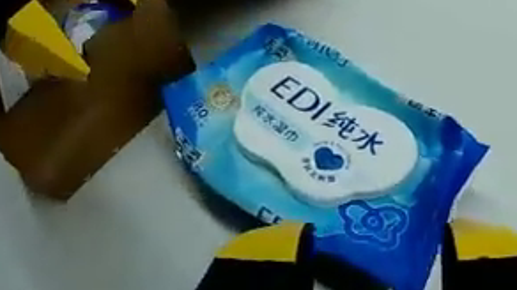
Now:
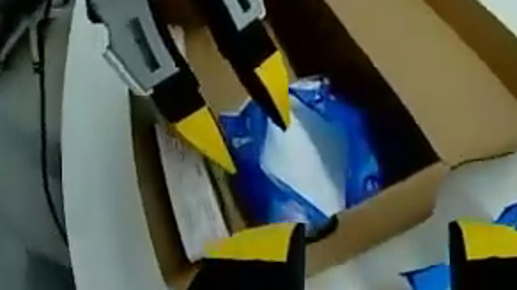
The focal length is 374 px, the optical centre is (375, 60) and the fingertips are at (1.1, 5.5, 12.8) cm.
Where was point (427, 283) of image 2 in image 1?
[176, 96]
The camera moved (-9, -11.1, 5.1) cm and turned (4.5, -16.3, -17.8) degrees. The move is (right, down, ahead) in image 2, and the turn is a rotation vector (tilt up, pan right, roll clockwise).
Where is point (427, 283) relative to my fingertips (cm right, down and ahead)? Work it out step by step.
Same point in image 1: (176, 96)
Lens distortion: too large to triangulate
Depth by eye ≈ 17.6 cm
Right of the camera ≈ 2.8 cm
Down from the camera ≈ 12.2 cm
Offset = (right, down, depth) - fingertips = (2.8, 12.2, 17.6) - (1.1, 5.5, 12.8) = (1.7, 6.7, 4.8) cm
Between the fingers? no
